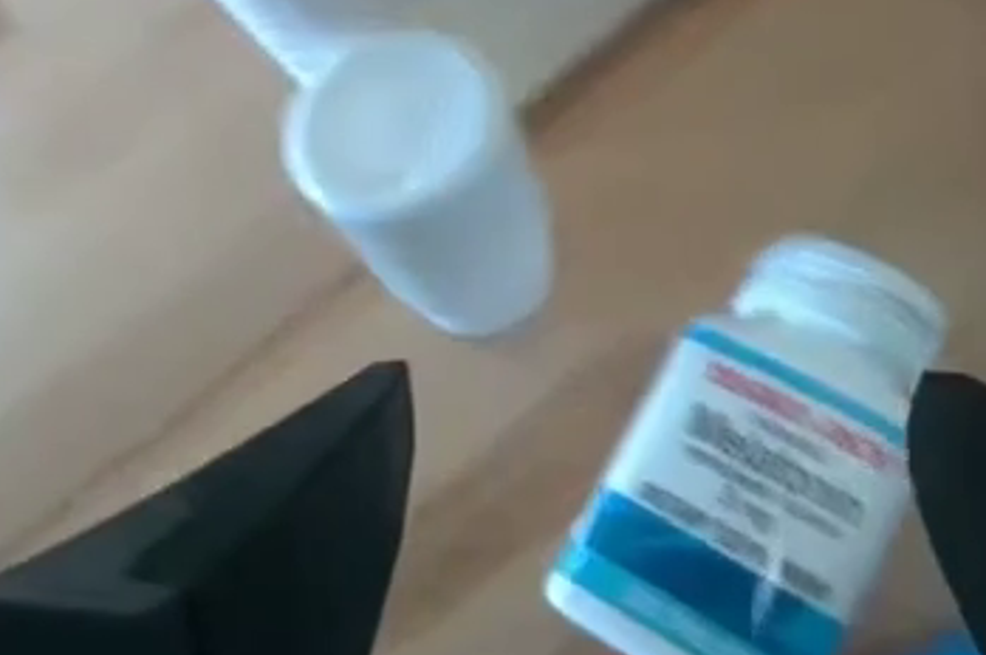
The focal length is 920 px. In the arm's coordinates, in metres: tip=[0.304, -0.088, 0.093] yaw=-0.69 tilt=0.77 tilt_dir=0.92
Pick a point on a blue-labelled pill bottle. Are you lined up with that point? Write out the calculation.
Blue-labelled pill bottle: pixel (755, 475)
Spot straight below the gripper: (650, 479)
Gap right in the picture ≈ 0.018 m
Gap up in the picture ≈ 0.000 m
Picture right, in the arm's axes = (cos(yaw), sin(yaw)) = (cos(-0.69), sin(-0.69)) = (0.771, -0.637)
Picture up, in the arm's axes = (-sin(yaw), cos(yaw)) = (0.637, 0.771)
Move = gap right * picture right + gap up * picture up = 0.018 * (0.771, -0.637) + 0.000 * (0.637, 0.771) = (0.014, -0.011) m
Target = tip + move = (0.304, -0.088) + (0.014, -0.011) = (0.318, -0.099) m
Distance to move = sqrt(0.014^2 + (-0.011)^2) = 0.018 m
Lined up (within 0.02 m)? 0.018 < 0.02, so yes
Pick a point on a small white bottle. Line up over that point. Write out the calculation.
Small white bottle: pixel (416, 179)
Spot straight below the gripper: (650, 479)
Gap right in the picture ≈ -0.037 m
Gap up in the picture ≈ 0.041 m
Picture right, in the arm's axes = (cos(yaw), sin(yaw)) = (cos(-0.69), sin(-0.69)) = (0.771, -0.637)
Picture up, in the arm's axes = (-sin(yaw), cos(yaw)) = (0.637, 0.771)
Move = gap right * picture right + gap up * picture up = -0.037 * (0.771, -0.637) + 0.041 * (0.637, 0.771) = (-0.002, 0.055) m
Target = tip + move = (0.304, -0.088) + (-0.002, 0.055) = (0.302, -0.033) m
Distance to move = sqrt((-0.002)^2 + 0.055^2) = 0.055 m
Lined up already (within 0.02 m)? 0.055 >= 0.02, so no
